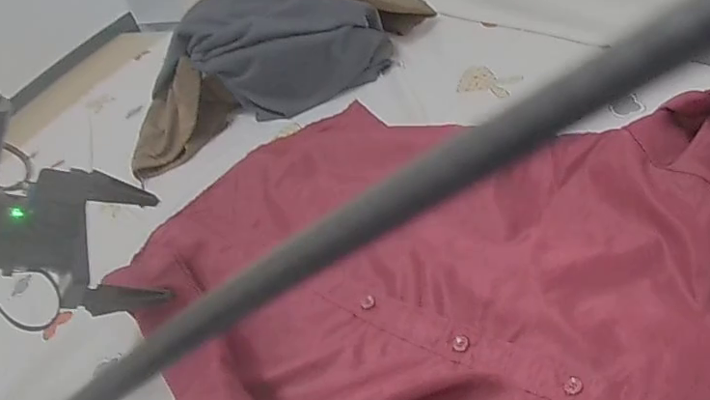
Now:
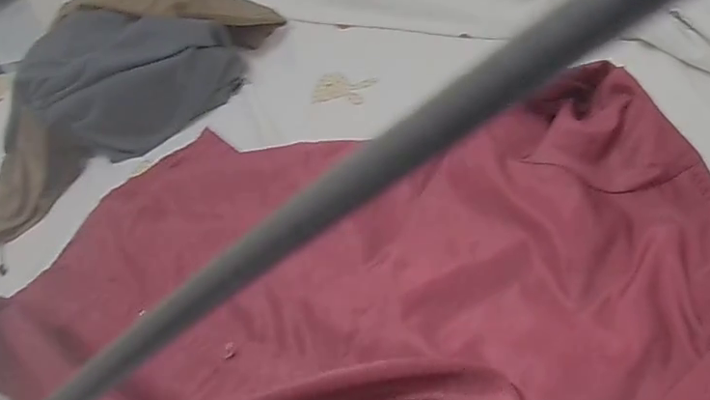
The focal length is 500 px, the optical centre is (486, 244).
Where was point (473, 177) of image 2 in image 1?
[614, 176]
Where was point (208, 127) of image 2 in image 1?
[357, 100]
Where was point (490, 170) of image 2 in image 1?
[632, 172]
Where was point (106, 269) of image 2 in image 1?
[249, 214]
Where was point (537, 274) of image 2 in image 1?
[669, 274]
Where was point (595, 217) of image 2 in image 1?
out of view
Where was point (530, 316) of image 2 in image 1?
[660, 310]
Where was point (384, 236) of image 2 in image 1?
[526, 219]
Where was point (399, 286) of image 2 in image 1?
[540, 265]
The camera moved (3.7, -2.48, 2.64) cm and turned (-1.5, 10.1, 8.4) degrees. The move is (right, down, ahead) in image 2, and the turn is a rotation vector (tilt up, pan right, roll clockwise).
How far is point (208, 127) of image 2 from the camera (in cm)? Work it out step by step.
Match in image 1: (357, 100)
Lens distortion: too large to triangulate
Depth by eye ~ 56.5 cm
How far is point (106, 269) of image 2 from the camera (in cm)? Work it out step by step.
Match in image 1: (249, 214)
Lens distortion: too large to triangulate
Depth by eye ~ 41.8 cm
